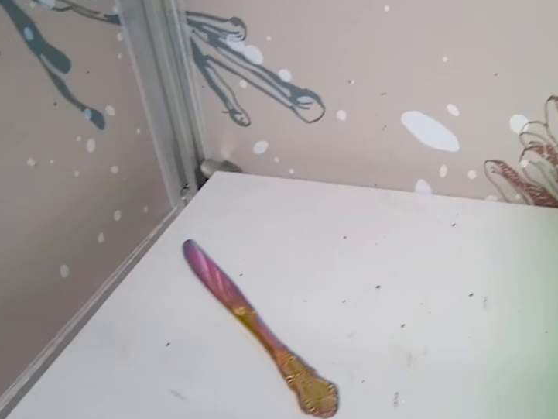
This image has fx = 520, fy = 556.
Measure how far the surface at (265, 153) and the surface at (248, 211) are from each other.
Straight line: 10.8 cm.

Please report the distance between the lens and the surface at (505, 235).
45.1 cm or so.

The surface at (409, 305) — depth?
Estimated at 39.2 cm.

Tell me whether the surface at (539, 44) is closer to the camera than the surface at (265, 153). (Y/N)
Y

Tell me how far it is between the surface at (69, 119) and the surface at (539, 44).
41.8 cm or so.

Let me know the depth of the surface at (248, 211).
That's 53.2 cm.

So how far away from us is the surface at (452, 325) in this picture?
Close to 36.8 cm.

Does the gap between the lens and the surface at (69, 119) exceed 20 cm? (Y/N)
Y

